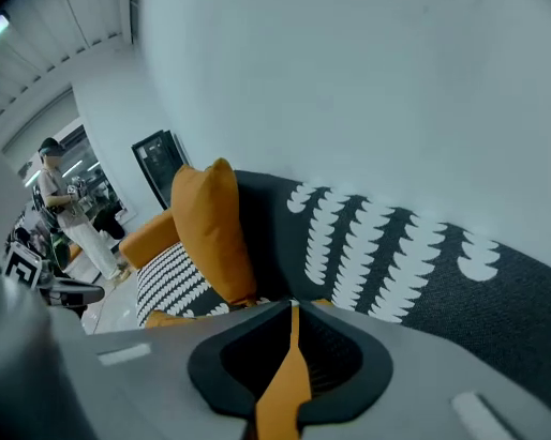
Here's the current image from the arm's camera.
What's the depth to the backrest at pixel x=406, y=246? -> 13.2 centimetres
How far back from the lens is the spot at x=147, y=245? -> 76.1 centimetres
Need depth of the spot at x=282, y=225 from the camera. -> 30.3 centimetres
